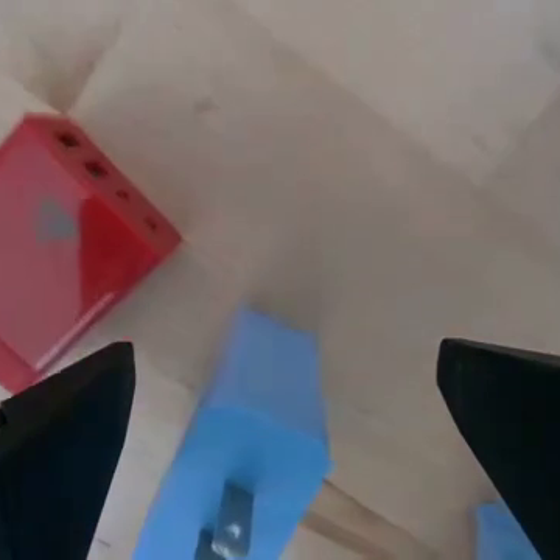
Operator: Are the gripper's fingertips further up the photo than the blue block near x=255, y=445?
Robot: Yes
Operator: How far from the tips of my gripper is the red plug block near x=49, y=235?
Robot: Roughly 6.3 centimeters
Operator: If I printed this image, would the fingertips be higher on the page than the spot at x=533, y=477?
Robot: Yes
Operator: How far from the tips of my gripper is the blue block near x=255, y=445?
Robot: Roughly 2.1 centimeters
